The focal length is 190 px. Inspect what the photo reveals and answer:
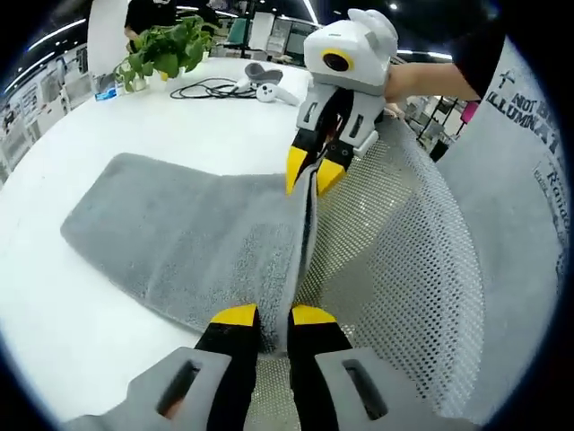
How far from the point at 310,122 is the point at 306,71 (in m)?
1.500

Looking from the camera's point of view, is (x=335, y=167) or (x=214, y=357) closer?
(x=214, y=357)

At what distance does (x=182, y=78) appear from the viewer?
1.981ft

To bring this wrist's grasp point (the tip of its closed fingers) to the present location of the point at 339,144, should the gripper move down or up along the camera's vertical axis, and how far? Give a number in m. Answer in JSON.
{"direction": "up", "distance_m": 0.120}

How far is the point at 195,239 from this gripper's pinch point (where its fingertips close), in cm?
11.6

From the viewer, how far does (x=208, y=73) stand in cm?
69.0

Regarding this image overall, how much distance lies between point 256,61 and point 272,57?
481.4cm

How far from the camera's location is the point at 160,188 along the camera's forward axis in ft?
0.741

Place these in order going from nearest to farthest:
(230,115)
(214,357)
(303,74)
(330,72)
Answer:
(214,357)
(330,72)
(230,115)
(303,74)

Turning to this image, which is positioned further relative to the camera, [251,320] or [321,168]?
[321,168]

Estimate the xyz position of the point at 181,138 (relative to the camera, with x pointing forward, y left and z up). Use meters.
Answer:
(0.315, 0.197, 0.157)

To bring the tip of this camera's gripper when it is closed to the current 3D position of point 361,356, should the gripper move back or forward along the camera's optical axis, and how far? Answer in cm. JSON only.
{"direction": "back", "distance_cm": 7.4}

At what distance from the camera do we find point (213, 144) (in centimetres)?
32.1

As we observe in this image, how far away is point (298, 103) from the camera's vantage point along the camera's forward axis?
1.732 feet

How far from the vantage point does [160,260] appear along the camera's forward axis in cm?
16.1

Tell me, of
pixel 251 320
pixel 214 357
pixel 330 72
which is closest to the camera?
pixel 214 357

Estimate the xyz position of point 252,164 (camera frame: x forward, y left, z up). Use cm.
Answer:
(30.7, 4.8, 8.9)

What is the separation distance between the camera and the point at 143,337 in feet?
0.400

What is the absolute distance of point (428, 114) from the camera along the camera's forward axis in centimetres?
388.1

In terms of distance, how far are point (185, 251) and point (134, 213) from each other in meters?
0.094

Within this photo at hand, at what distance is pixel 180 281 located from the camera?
0.159 meters

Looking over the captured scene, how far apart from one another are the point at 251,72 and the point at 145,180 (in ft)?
2.174

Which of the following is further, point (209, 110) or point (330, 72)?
point (209, 110)

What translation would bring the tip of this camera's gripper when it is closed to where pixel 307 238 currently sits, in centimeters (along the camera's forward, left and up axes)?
(1.3, -2.1, 3.6)

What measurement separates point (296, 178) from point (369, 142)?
82 millimetres

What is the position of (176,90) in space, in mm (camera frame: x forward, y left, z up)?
(490, 379, 460)

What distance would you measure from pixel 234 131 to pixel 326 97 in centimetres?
25.2
